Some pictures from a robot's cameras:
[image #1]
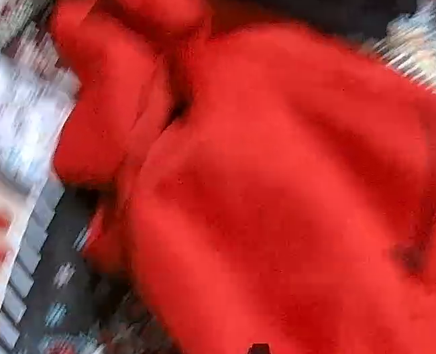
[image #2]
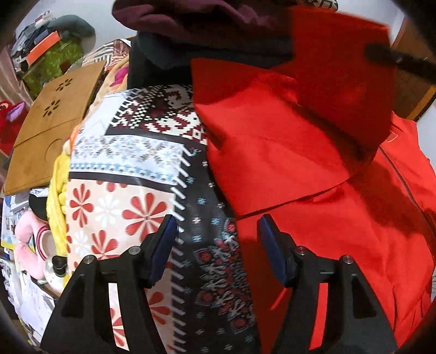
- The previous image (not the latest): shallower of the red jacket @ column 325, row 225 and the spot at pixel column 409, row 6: The red jacket @ column 325, row 225
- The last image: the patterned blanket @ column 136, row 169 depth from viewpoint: 13.1 centimetres
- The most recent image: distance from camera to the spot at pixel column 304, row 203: 11.9 centimetres
